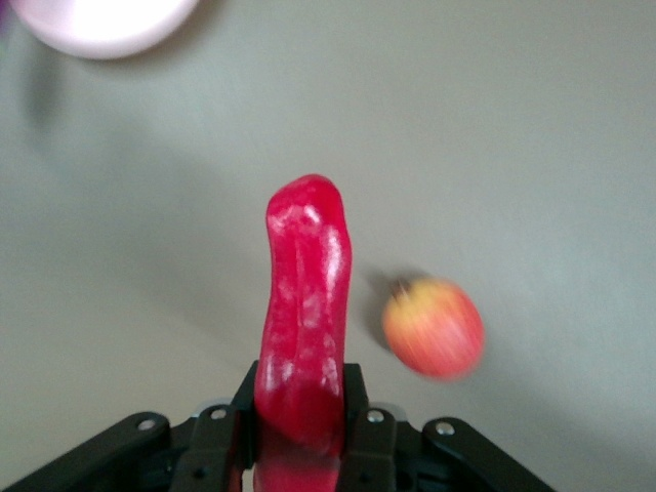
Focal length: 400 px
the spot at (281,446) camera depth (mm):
120
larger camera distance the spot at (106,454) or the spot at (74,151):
spot at (74,151)
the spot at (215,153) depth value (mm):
348
